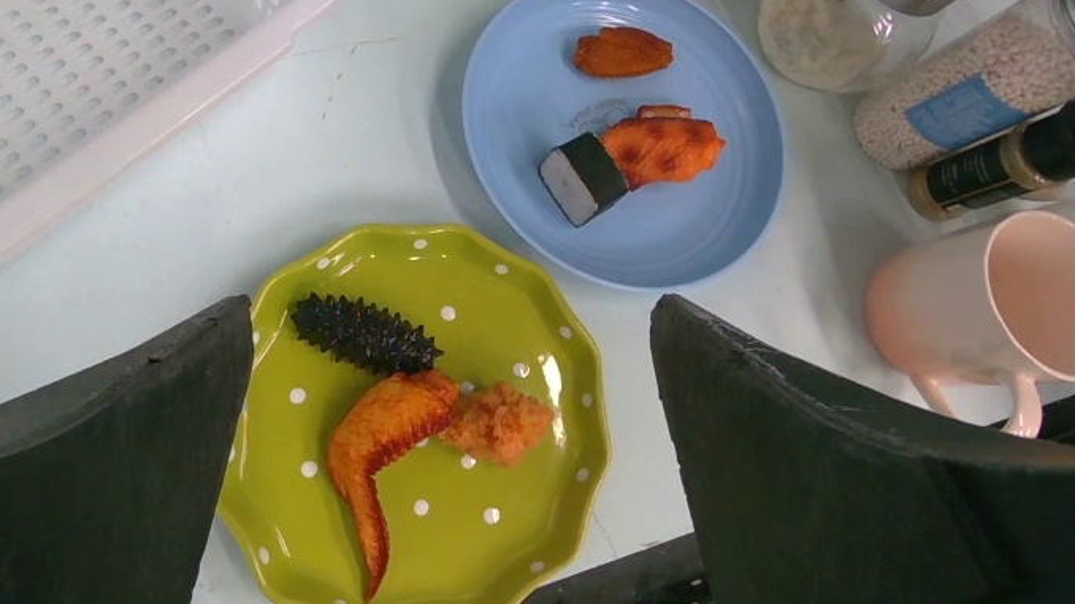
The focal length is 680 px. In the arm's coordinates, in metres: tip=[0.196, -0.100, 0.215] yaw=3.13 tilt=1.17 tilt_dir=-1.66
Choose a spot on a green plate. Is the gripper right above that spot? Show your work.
Green plate: pixel (489, 520)
Going straight down, the gripper lands at: (385, 376)
Error right in the image ≈ 0.055 m
Error up in the image ≈ -0.067 m
Image right, in the arm's axes = (cos(yaw), sin(yaw)) = (cos(3.13), sin(3.13)) = (-1.000, 0.012)
Image up, in the arm's axes = (-sin(yaw), cos(yaw)) = (-0.012, -1.000)
Move = error right · image right + error up · image up = 0.055 · (-1.000, 0.012) + (-0.067) · (-0.012, -1.000) = (-0.054, 0.068) m
Target = tip + move = (0.196, -0.100) + (-0.054, 0.068) = (0.142, -0.032) m
Length of the move = √((-0.054)² + 0.068²) = 0.087 m
Lined up (within 0.02 m)? 0.087 ≥ 0.02, so no
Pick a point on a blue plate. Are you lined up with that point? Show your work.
Blue plate: pixel (674, 230)
Going straight down, the gripper lands at: (385, 376)
Error right in the image ≈ 0.170 m
Error up in the image ≈ 0.088 m
Image right, in the arm's axes = (cos(yaw), sin(yaw)) = (cos(3.13), sin(3.13)) = (-1.000, 0.012)
Image up, in the arm's axes = (-sin(yaw), cos(yaw)) = (-0.012, -1.000)
Move = error right · image right + error up · image up = 0.170 · (-1.000, 0.012) + 0.088 · (-0.012, -1.000) = (-0.171, -0.086) m
Target = tip + move = (0.196, -0.100) + (-0.171, -0.086) = (0.025, -0.186) m
Length of the move = √((-0.171)² + (-0.086)²) = 0.191 m
Lined up (within 0.02 m)? 0.191 ≥ 0.02, so no
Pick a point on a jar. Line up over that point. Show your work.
Jar: pixel (1044, 53)
Going straight down, the gripper lands at: (385, 376)
Error right in the image ≈ 0.323 m
Error up in the image ≈ 0.158 m
Image right, in the arm's axes = (cos(yaw), sin(yaw)) = (cos(3.13), sin(3.13)) = (-1.000, 0.012)
Image up, in the arm's axes = (-sin(yaw), cos(yaw)) = (-0.012, -1.000)
Move = error right · image right + error up · image up = 0.323 · (-1.000, 0.012) + 0.158 · (-0.012, -1.000) = (-0.325, -0.154) m
Target = tip + move = (0.196, -0.100) + (-0.325, -0.154) = (-0.129, -0.254) m
Length of the move = √((-0.325)² + (-0.154)²) = 0.360 m
Lined up before the move (within 0.02 m)? 0.360 ≥ 0.02, so no
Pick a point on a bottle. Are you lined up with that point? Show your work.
Bottle: pixel (1067, 145)
Going straight down, the gripper lands at: (385, 376)
Error right in the image ≈ 0.355 m
Error up in the image ≈ 0.120 m
Image right, in the arm's axes = (cos(yaw), sin(yaw)) = (cos(3.13), sin(3.13)) = (-1.000, 0.012)
Image up, in the arm's axes = (-sin(yaw), cos(yaw)) = (-0.012, -1.000)
Move = error right · image right + error up · image up = 0.355 · (-1.000, 0.012) + 0.120 · (-0.012, -1.000) = (-0.356, -0.116) m
Target = tip + move = (0.196, -0.100) + (-0.356, -0.116) = (-0.160, -0.216) m
Length of the move = √((-0.356)² + (-0.116)²) = 0.374 m
Lined up (within 0.02 m)? 0.374 ≥ 0.02, so no
